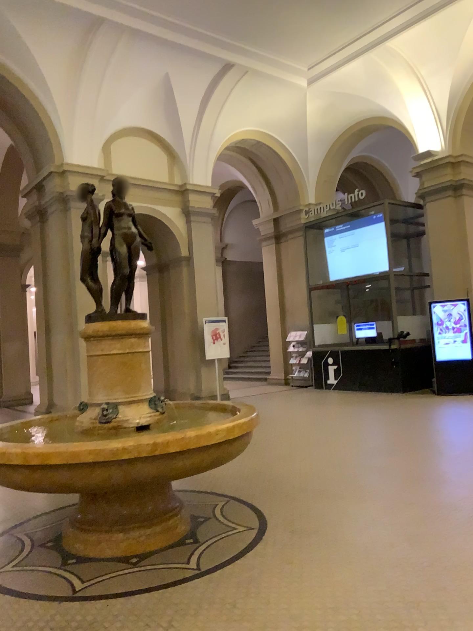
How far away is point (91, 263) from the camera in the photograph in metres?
3.75

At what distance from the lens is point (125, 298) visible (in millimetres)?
3756

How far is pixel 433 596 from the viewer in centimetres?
253

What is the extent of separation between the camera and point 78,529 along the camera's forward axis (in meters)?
3.41

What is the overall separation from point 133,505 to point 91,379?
35.1 inches

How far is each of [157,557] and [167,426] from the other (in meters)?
0.79

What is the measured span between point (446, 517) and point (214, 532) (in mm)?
1568

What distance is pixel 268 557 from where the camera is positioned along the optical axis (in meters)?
3.09

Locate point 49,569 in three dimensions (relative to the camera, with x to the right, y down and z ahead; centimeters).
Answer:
(-112, 156, 313)

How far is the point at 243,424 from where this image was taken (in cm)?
341

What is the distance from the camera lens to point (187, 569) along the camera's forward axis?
9.83 ft

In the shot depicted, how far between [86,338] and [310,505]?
81.5 inches

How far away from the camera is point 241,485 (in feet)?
14.7

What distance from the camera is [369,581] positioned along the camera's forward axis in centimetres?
270

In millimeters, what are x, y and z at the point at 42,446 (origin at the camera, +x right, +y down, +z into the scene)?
(-1069, 759, 2887)

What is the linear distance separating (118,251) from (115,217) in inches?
9.8

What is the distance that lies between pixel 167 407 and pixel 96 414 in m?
0.68

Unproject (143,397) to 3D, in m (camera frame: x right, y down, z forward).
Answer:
(-0.66, 0.63, 3.72)
